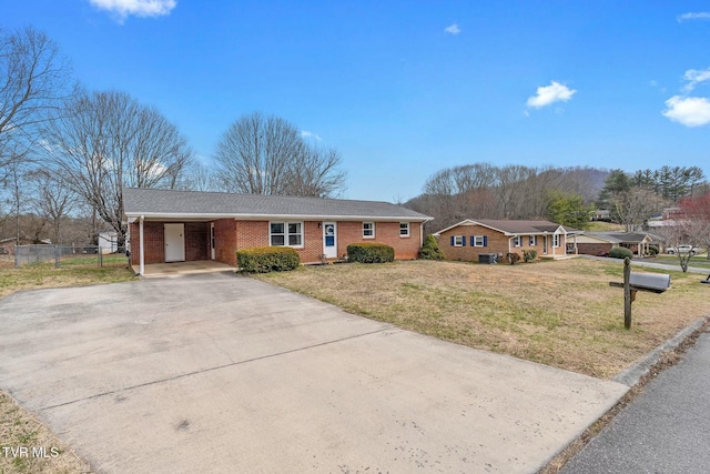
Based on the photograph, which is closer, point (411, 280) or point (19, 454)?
point (19, 454)

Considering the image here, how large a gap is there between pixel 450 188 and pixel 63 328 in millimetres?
45806

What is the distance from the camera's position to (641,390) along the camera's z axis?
143 inches

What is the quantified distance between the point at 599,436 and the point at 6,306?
35.7ft

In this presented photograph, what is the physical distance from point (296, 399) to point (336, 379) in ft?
1.97

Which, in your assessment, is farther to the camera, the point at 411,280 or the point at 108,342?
the point at 411,280

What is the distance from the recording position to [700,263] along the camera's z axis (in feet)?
96.1

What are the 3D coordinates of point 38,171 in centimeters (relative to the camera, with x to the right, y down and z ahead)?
(-2268, -469, 2361)

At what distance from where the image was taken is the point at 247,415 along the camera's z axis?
293cm

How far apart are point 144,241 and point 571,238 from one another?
39.2 meters

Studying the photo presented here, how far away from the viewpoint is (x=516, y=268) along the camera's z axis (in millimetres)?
20344

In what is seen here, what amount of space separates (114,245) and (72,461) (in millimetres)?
42643

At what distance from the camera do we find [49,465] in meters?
2.25

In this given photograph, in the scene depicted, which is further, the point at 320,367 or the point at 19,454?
the point at 320,367

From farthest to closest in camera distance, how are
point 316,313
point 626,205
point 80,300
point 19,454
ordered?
1. point 626,205
2. point 80,300
3. point 316,313
4. point 19,454

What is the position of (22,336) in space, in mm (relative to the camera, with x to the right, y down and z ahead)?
(-5334, 1603, 5293)

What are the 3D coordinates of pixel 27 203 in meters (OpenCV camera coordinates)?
(-26.19, -2.66, 26.34)

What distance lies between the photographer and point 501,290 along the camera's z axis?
408 inches

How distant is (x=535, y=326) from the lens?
6.11 metres

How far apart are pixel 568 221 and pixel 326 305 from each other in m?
49.4

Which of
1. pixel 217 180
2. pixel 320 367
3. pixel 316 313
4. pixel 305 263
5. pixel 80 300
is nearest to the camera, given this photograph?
pixel 320 367

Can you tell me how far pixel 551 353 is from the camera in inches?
183

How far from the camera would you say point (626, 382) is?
375 centimetres
